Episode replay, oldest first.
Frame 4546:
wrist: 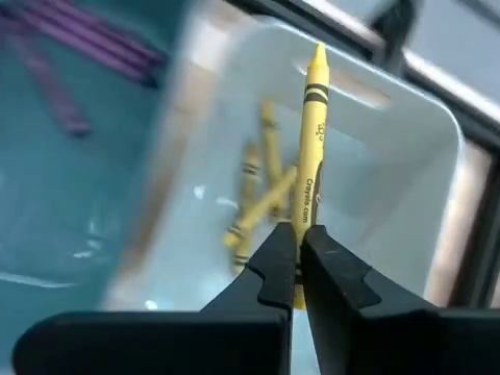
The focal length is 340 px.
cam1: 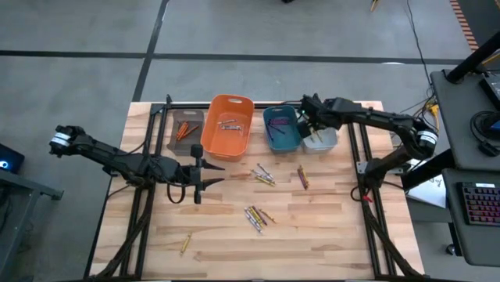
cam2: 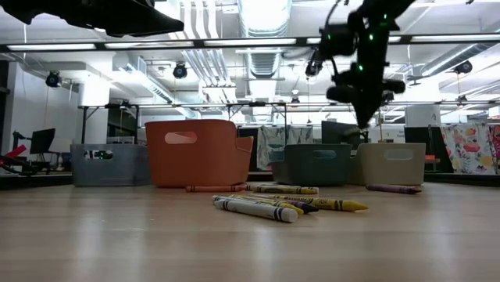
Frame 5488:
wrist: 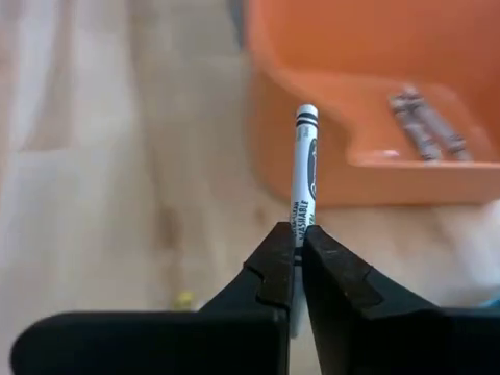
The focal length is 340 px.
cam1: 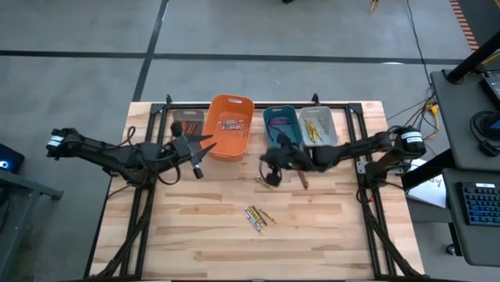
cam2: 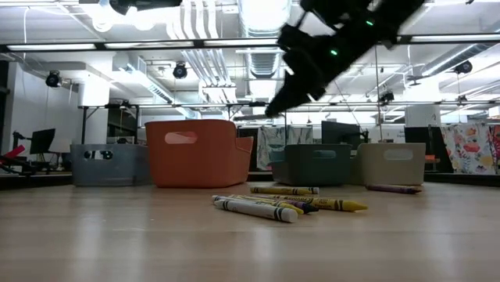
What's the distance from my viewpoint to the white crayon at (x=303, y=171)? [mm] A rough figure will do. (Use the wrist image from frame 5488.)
108 millimeters.

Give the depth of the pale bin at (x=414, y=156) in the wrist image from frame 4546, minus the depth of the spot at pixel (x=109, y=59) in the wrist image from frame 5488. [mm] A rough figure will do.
-124 millimeters.

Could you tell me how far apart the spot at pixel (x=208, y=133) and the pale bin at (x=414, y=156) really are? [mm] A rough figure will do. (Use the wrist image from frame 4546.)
133 millimeters.

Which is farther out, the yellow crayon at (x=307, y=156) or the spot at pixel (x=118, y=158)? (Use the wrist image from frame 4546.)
The spot at pixel (x=118, y=158).

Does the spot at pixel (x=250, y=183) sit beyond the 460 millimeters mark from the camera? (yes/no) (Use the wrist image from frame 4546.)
No.

